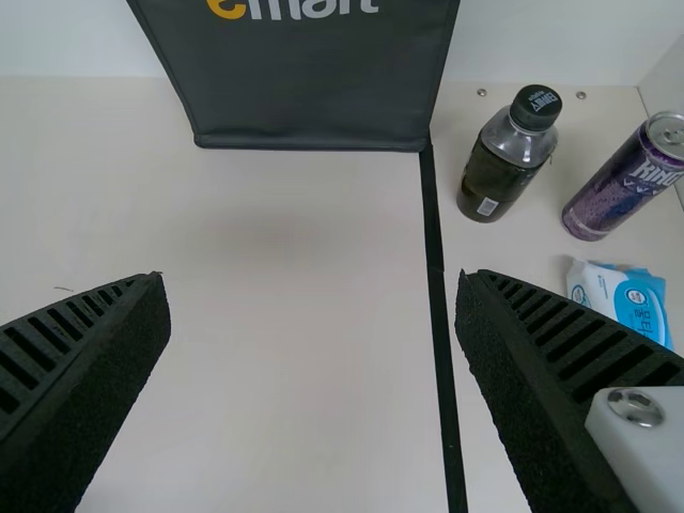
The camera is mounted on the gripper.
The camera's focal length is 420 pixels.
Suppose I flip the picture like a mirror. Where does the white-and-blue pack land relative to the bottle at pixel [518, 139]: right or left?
left
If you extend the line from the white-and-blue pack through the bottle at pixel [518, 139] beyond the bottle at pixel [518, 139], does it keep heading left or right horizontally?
left
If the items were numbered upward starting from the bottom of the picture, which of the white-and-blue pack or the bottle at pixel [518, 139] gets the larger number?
the bottle
